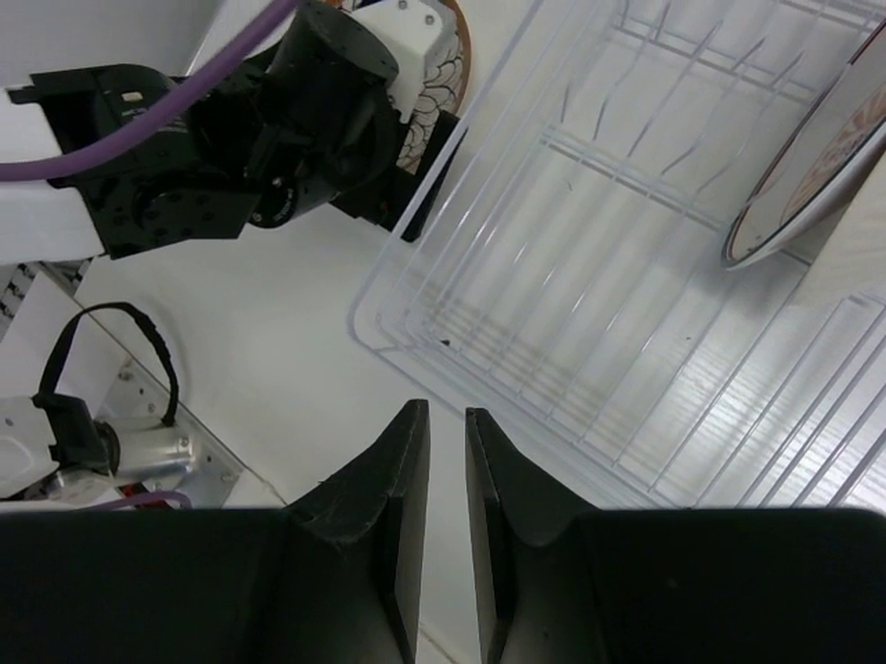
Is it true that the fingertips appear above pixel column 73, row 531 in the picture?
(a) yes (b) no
a
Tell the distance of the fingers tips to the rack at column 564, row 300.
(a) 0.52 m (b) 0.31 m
b
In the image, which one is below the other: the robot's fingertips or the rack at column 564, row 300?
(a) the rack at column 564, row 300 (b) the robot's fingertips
b
